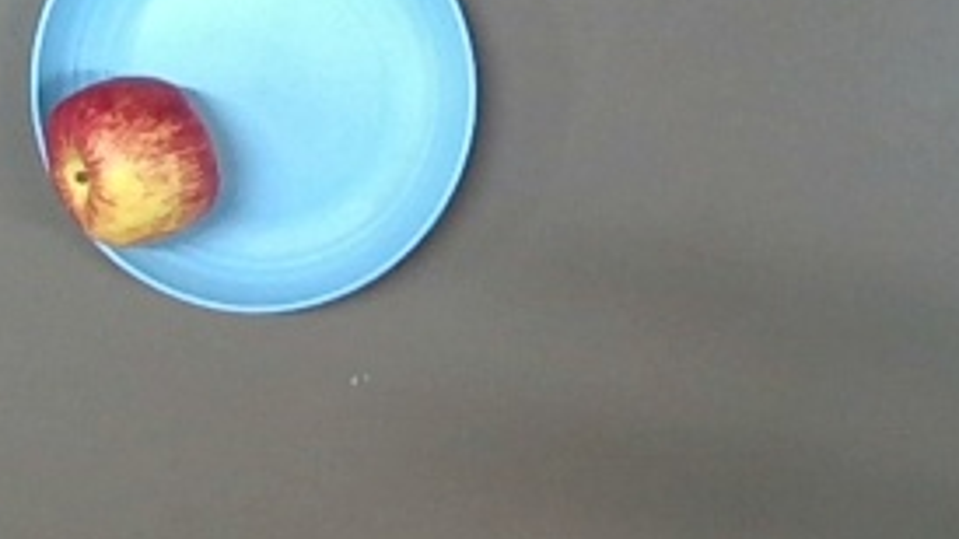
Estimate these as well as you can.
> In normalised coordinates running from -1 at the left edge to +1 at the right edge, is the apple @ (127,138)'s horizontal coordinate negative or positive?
Negative
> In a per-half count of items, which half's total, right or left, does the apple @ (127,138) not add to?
Right
